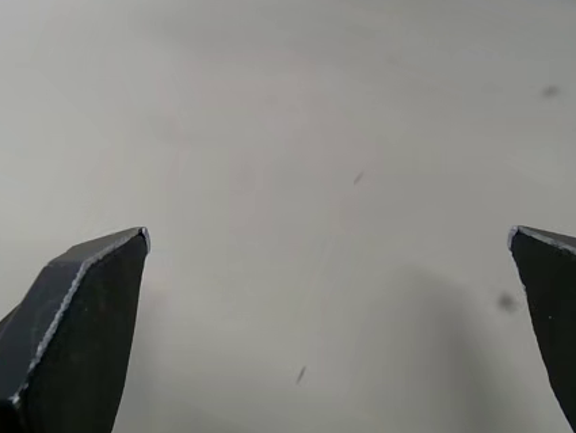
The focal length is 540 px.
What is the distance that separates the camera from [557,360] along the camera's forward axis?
86 millimetres

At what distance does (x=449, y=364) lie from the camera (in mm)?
112

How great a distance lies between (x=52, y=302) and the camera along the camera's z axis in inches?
2.65

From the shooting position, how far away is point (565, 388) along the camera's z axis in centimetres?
8.3

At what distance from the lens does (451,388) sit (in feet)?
0.35

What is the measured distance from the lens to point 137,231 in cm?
9.8

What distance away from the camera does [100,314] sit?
7.7 cm

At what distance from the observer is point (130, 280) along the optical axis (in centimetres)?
9.1

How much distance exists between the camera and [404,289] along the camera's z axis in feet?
0.43
